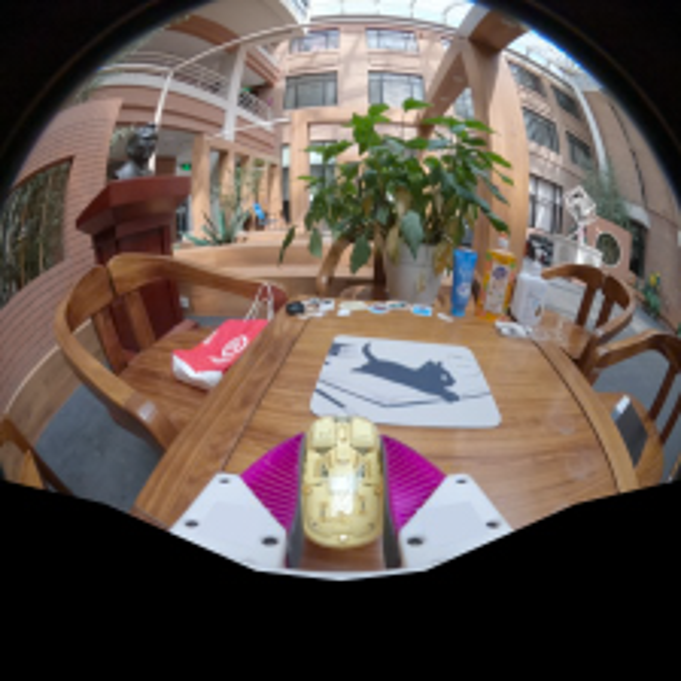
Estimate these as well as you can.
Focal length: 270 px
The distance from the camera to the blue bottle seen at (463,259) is 54 centimetres.
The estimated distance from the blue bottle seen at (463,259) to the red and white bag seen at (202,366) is 67 centimetres.
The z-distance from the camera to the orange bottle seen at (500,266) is 52 centimetres.
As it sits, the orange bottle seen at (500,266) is 16 centimetres tall.
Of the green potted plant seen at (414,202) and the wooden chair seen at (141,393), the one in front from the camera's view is the wooden chair.
